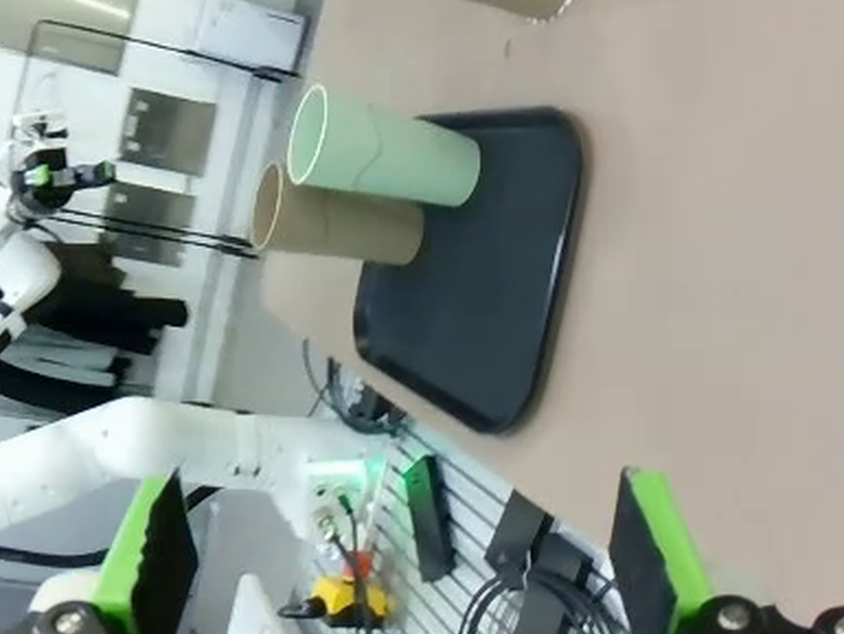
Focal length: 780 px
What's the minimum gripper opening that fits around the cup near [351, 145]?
2.9 in

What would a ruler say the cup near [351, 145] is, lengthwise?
6.8 in

